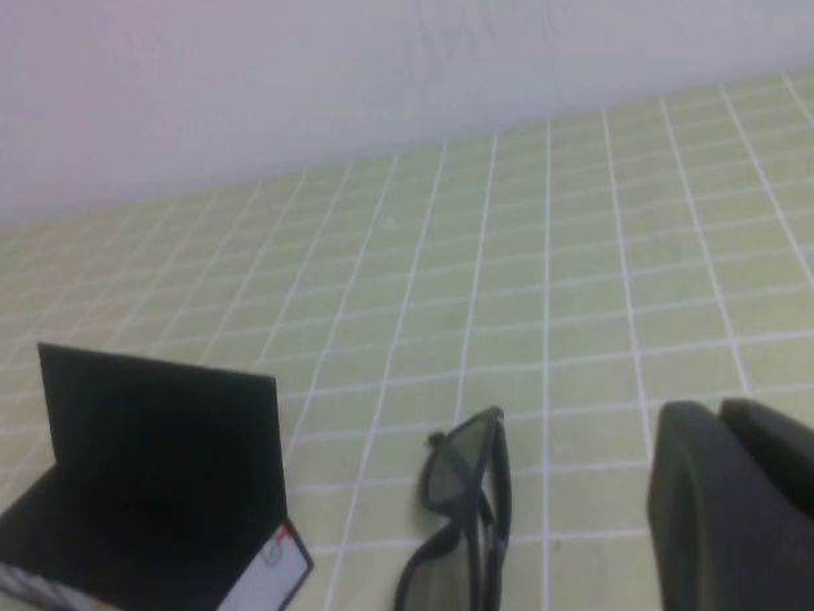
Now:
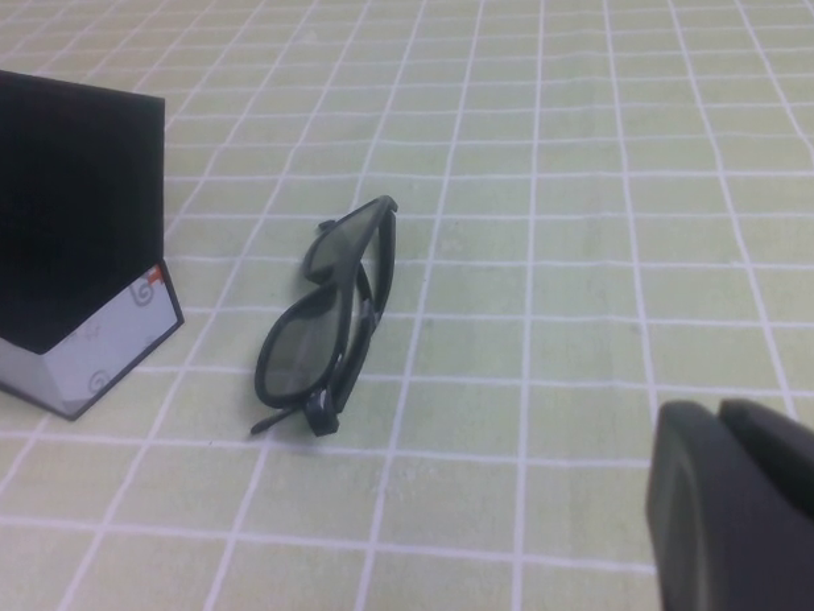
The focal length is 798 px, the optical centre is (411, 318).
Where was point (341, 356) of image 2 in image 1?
[475, 610]
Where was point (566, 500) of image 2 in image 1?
out of view
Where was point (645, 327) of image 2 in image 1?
hidden
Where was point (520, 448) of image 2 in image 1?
out of view
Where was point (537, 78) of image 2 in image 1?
[618, 236]
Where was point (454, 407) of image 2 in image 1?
out of view
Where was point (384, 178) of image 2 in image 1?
[484, 374]
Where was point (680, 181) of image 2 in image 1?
[791, 343]
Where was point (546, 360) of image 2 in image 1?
hidden
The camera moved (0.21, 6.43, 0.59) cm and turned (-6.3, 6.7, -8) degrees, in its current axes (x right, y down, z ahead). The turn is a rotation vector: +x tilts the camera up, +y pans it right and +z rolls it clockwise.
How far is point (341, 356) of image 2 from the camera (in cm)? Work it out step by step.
Match in image 1: (475, 610)
Lens distortion: small
Without the rotation = (475, 610) rotated by (6.3, -6.7, 8) degrees = (347, 514)
Disparity in y = 514 - 356 = 158 px
Pixels from centre = 514 - 318 = 196 px
Depth = (focal length * move down - pixels from centre * move ahead) / disparity = (798 * 6.43 - 196 * 0.59) / 158 = (5131.14 - 115.64) / 158 = 5015.5 / 158 = 31.7 cm
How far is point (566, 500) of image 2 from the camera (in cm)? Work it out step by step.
Match in image 1: out of view, so can't triangulate
Depth by eye ~ 28.6 cm
